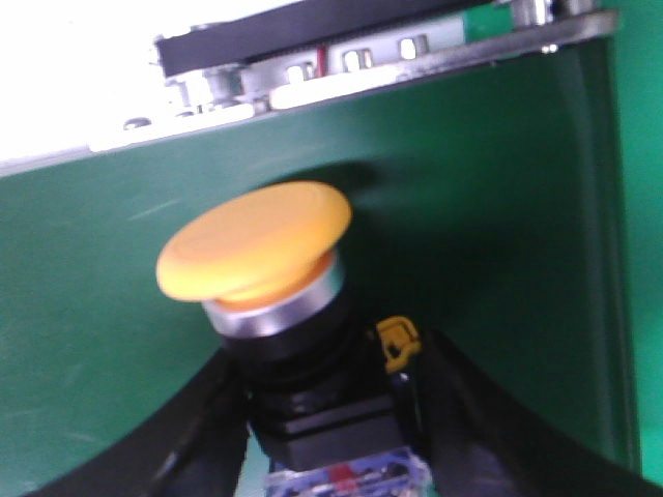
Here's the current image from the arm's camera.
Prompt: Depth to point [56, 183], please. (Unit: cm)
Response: 13.5 cm from the camera.

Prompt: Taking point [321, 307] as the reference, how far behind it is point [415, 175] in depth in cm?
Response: Roughly 3.2 cm farther from the camera.

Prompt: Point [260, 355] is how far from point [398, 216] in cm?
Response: About 5.5 cm.

